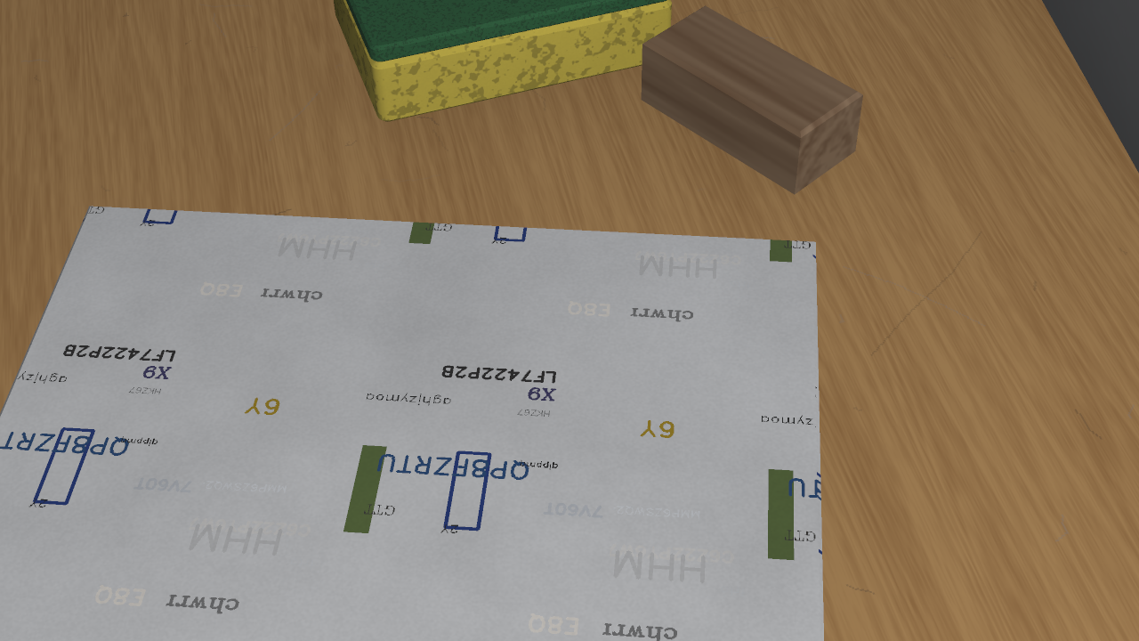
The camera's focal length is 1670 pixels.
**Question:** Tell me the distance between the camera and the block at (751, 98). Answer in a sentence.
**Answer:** It's about 0.486 metres away.

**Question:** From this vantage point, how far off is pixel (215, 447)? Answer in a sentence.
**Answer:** I'd say 0.341 metres.

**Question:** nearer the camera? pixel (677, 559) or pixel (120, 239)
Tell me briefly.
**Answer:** Going with pixel (677, 559).

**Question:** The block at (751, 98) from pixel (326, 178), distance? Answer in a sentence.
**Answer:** I get 0.129 metres.

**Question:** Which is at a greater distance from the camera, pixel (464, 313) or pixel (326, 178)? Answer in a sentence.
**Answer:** Pixel (326, 178) sits farther back.

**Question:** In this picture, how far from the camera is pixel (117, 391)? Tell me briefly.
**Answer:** 0.352 metres from the camera.

